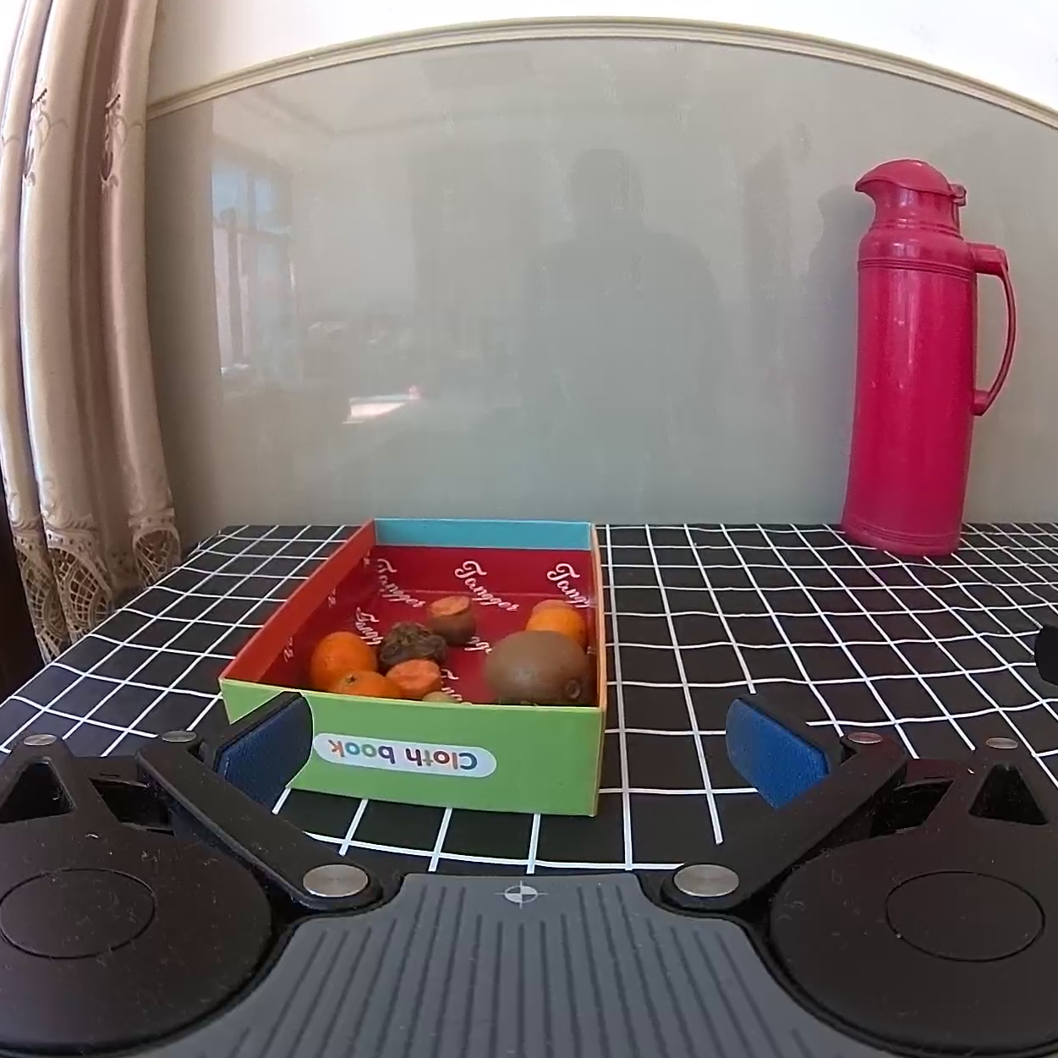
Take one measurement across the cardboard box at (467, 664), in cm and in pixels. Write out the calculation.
Real size ≈ 17.4 cm
Endpoints: (236, 656), (604, 669)
Size in the image = √((604 - 236)² + (669 - 656)²) = 368 px
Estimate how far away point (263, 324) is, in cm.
63.3
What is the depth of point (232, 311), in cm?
63.1
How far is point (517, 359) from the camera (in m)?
0.625
